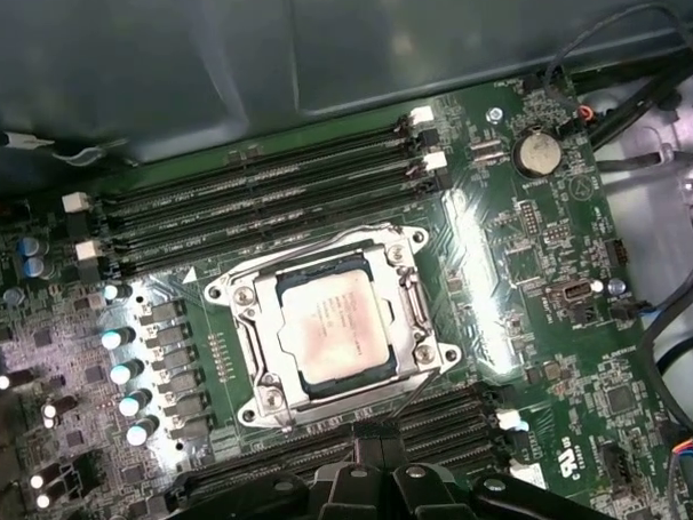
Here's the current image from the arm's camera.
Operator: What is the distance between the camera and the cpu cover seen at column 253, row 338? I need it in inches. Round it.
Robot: ~8 inches.
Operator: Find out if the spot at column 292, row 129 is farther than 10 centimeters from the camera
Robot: Yes.
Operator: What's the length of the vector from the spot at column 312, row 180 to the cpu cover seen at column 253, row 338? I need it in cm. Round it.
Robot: ~7 centimeters.
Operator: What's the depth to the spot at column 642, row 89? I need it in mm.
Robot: ~231 millimeters.
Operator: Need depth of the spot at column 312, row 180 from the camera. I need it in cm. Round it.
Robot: ~20 centimeters.
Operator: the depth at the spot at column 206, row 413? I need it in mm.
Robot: ~197 millimeters.
